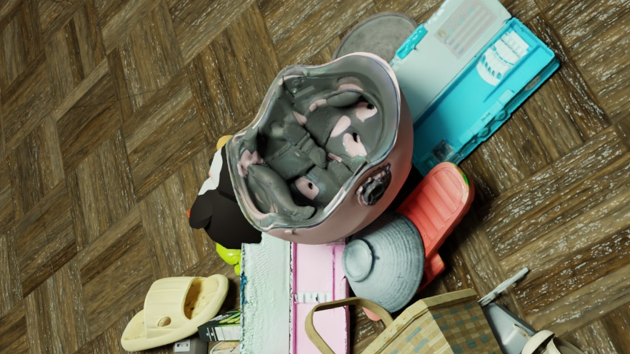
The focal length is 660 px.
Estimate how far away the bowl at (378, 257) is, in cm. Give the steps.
Edge pixels: (390, 212), (390, 313)
Physical span ≈ 13.1 cm
Span in pixels = 313 − 212 = 101 px
Distance from the camera = focal length × physical span / span in pixels = 660 × 13.1 / 101 = 85.6 cm
